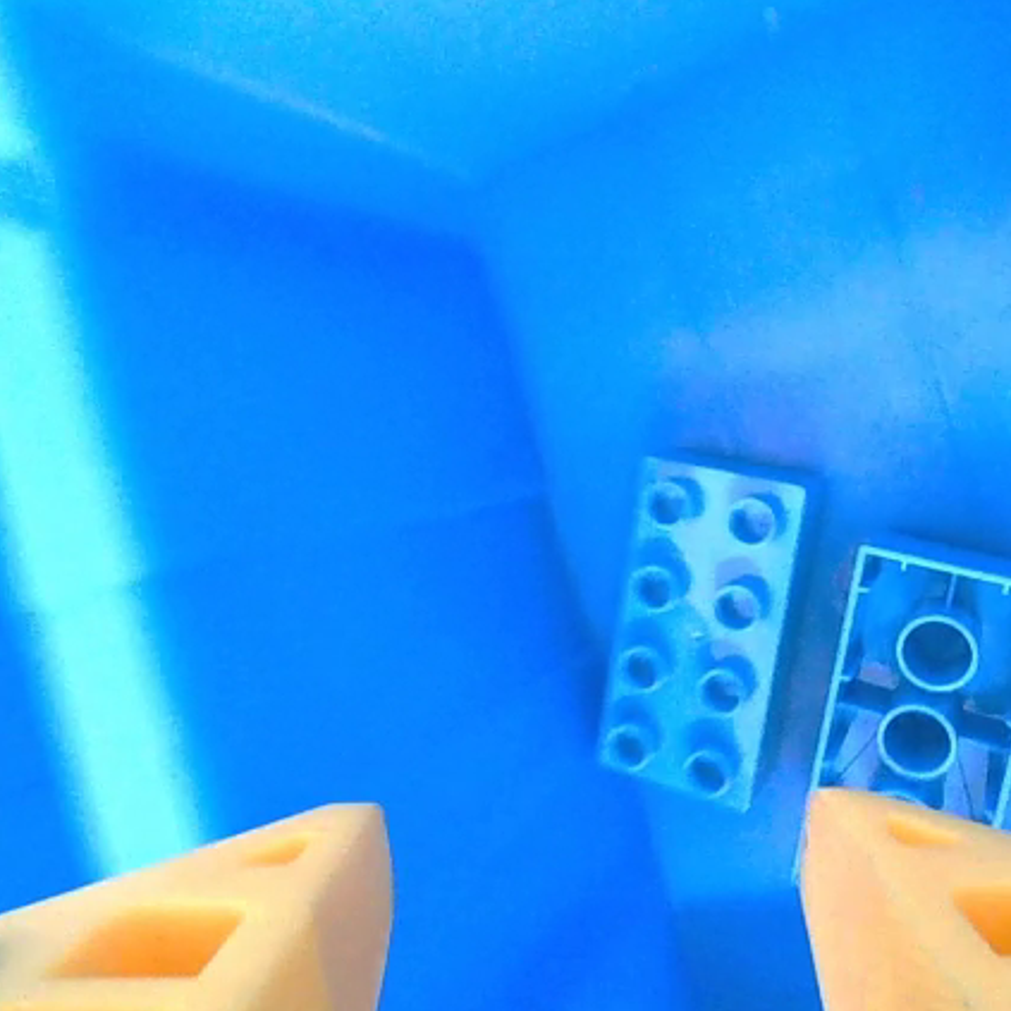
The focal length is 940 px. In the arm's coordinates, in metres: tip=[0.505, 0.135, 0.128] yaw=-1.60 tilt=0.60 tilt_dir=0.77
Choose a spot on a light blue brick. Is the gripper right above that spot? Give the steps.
Light blue brick: pixel (715, 527)
Going straight down, the gripper lands at: (811, 647)
Gap right in the picture ≈ -0.015 m
Gap up in the picture ≈ 0.025 m
Picture right, in the arm's axes = (cos(yaw), sin(yaw)) = (cos(-1.60), sin(-1.60)) = (-0.029, -1.000)
Picture up, in the arm's axes = (-sin(yaw), cos(yaw)) = (1.000, -0.029)
Move = gap right × picture right + gap up × picture up = -0.015 × (-0.029, -1.000) + 0.025 × (1.000, -0.029) = (0.025, 0.014) m
Goal = tip + move = (0.505, 0.135) + (0.025, 0.014) = (0.530, 0.149) m
Distance to move = √(0.025² + 0.014²) = 0.029 m
Lined up (within 0.02 m)? 0.029 ≥ 0.02, so no
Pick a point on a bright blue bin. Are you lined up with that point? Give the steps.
Bright blue bin: pixel (280, 280)
Going straight down, the gripper lands at: (811, 647)
Gap right in the picture ≈ -0.069 m
Gap up in the picture ≈ 0.067 m
Picture right, in the arm's axes = (cos(yaw), sin(yaw)) = (cos(-1.60), sin(-1.60)) = (-0.029, -1.000)
Picture up, in the arm's axes = (-sin(yaw), cos(yaw)) = (1.000, -0.029)
Move = gap right × picture right + gap up × picture up = -0.069 × (-0.029, -1.000) + 0.067 × (1.000, -0.029) = (0.069, 0.067) m
Goal = tip + move = (0.505, 0.135) + (0.069, 0.067) = (0.574, 0.202) m
Distance to move = √(0.069² + 0.067²) = 0.096 m
Lined up (within 0.02 m)? 0.096 ≥ 0.02, so no
